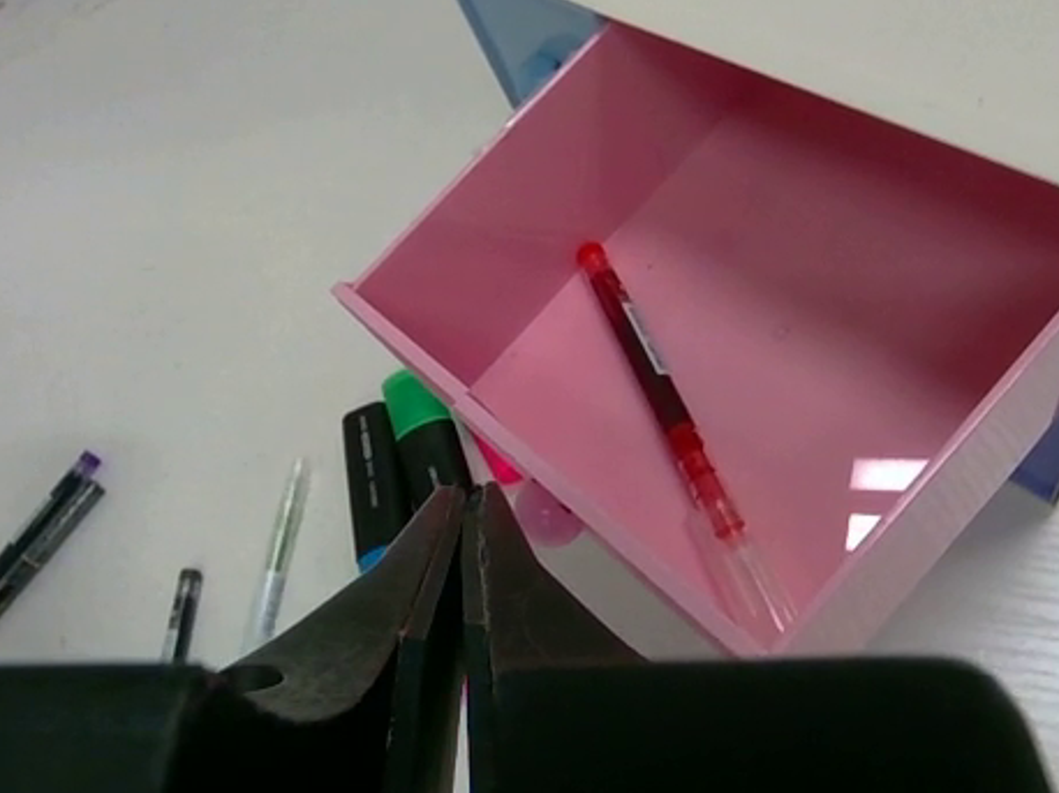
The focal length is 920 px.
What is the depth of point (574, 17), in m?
0.267
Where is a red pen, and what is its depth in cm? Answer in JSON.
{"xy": [745, 576], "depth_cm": 23.8}
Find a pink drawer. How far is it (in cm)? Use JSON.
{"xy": [875, 308], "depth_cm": 26.1}
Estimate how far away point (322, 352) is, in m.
0.452
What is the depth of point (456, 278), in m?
0.274
